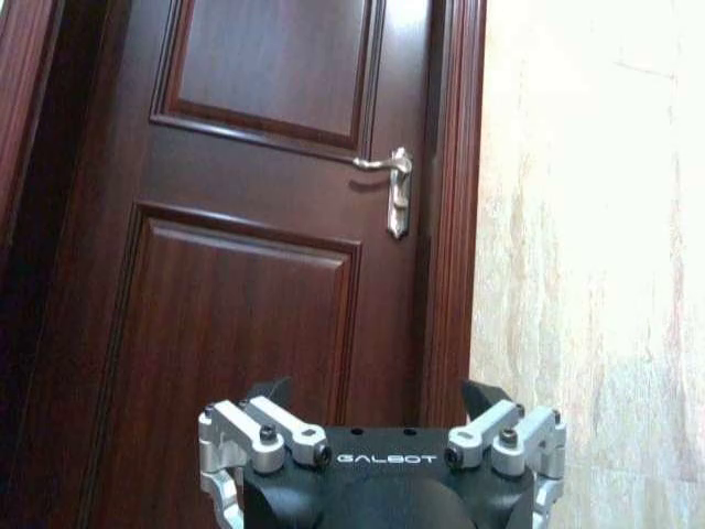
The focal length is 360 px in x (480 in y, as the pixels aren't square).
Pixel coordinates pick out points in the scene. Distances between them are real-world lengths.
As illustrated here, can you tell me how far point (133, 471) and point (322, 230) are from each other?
47.9 cm

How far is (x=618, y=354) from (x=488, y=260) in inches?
10.86

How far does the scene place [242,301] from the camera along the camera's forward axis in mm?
697

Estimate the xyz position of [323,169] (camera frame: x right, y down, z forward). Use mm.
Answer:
(-73, -155, 750)

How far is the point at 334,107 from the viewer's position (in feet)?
2.53

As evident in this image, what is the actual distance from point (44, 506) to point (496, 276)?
0.85m

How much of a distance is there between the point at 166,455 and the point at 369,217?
0.51 m

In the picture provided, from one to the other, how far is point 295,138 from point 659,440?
32.07 inches

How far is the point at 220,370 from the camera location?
676 millimetres

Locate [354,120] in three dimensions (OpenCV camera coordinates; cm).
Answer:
(-0.8, -23.9, 77.3)

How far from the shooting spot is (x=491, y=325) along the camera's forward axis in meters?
0.64

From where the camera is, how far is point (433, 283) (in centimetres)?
63.8

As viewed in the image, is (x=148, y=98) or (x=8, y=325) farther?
(x=148, y=98)

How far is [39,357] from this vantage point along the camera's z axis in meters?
0.64

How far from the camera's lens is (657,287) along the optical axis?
685 mm

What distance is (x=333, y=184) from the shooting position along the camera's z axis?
2.456 ft

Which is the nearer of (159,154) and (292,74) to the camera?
(159,154)

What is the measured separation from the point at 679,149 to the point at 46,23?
1211 mm

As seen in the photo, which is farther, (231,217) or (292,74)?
(292,74)

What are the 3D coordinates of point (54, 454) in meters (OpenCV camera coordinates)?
(-0.535, 0.248, 0.623)

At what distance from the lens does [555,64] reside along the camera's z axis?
2.393ft
